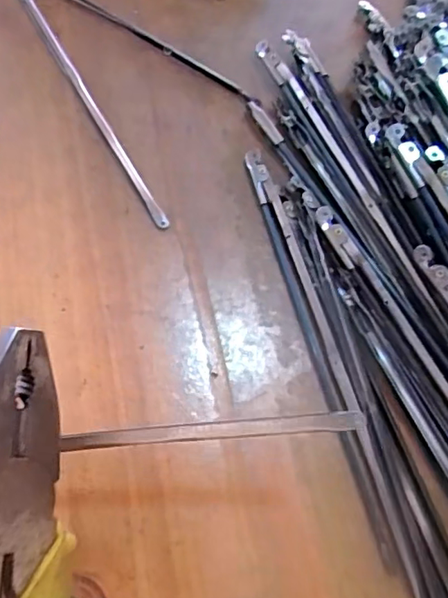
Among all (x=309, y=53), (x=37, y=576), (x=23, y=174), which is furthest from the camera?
(x=309, y=53)

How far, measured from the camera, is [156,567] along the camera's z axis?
0.630ft

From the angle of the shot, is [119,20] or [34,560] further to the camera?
[119,20]

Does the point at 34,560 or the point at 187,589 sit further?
the point at 187,589

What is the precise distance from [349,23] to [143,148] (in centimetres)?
13.0

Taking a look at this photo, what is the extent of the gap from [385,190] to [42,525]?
0.614 feet

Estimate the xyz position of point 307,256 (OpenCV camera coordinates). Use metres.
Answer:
(0.032, -0.018, 0.236)

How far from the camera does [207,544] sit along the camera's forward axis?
198mm

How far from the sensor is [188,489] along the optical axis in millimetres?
203

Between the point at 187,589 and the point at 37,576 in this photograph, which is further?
the point at 187,589

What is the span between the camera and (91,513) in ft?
0.641

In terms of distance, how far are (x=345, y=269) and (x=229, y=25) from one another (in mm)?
147

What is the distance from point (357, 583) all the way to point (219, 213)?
0.149 m

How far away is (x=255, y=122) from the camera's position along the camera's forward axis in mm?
259

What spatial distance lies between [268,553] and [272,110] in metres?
0.188

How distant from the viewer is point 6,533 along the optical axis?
4.58 inches

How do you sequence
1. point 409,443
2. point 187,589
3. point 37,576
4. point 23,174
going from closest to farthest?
point 37,576 → point 187,589 → point 409,443 → point 23,174

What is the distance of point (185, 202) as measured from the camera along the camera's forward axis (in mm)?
243

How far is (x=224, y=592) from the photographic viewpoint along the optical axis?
7.59 inches

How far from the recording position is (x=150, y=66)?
26.5 centimetres

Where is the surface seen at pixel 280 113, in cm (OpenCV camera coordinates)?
(2.3, -8.7, 26.0)

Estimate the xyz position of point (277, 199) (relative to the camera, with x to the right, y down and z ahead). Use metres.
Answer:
(0.021, -0.044, 0.243)
